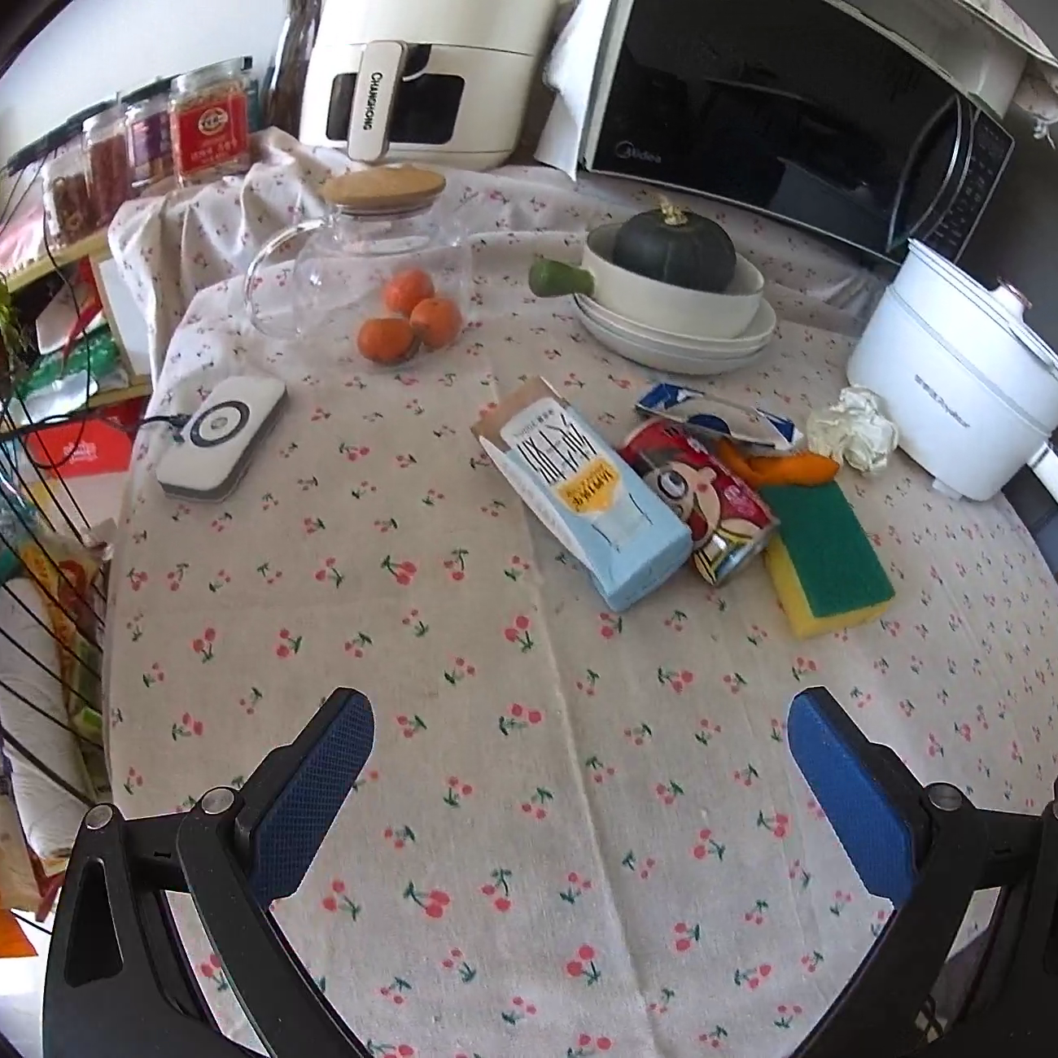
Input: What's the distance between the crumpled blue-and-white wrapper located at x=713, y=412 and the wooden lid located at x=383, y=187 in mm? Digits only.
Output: 258
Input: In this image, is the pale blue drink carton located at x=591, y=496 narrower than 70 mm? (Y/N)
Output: Y
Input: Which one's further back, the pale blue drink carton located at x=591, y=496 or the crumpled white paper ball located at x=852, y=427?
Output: crumpled white paper ball
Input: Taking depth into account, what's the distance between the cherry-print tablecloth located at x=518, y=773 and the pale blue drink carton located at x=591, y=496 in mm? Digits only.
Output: 127
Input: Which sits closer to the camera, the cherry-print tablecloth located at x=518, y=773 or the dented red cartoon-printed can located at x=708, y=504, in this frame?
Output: cherry-print tablecloth
